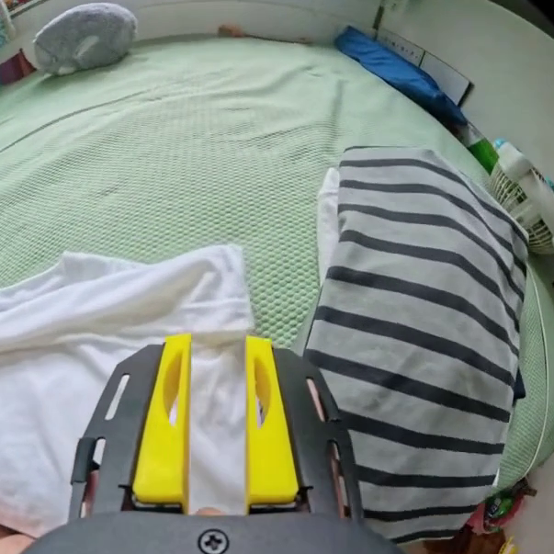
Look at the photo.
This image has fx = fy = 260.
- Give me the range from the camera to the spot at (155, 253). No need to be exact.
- 261 mm.
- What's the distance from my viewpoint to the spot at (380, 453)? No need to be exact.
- 160 mm.
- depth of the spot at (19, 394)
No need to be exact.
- 157 mm.
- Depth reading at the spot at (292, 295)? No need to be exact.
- 262 mm.
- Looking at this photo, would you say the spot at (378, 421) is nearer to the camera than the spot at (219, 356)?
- Yes.
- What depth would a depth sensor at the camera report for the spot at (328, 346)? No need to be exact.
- 197 mm.
